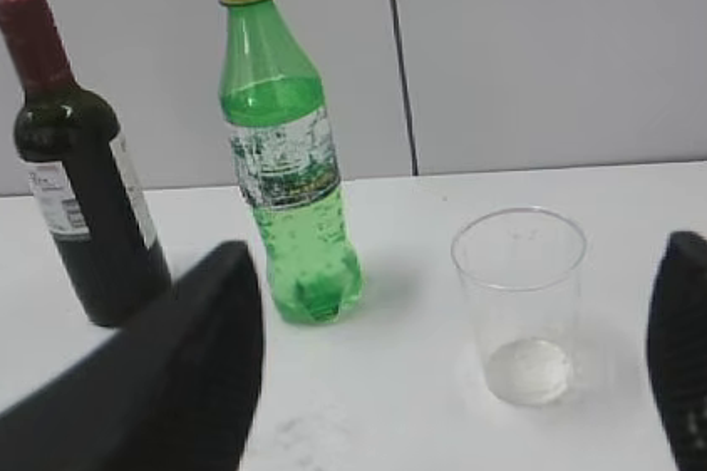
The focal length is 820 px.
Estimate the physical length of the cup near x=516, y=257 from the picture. Probably 10.8 cm.
